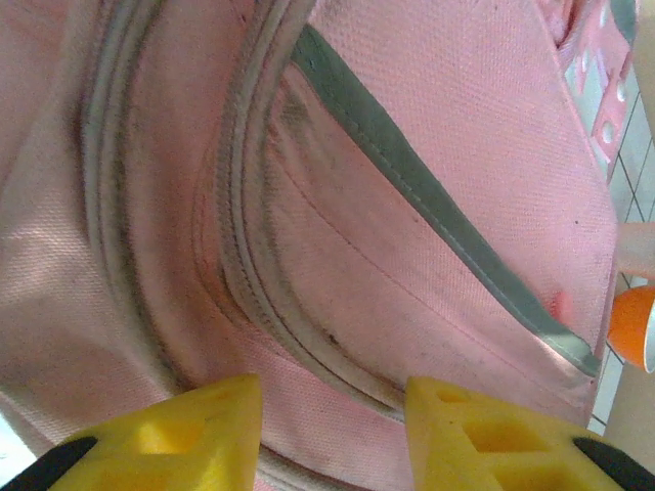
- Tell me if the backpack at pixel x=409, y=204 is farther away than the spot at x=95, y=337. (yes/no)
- yes
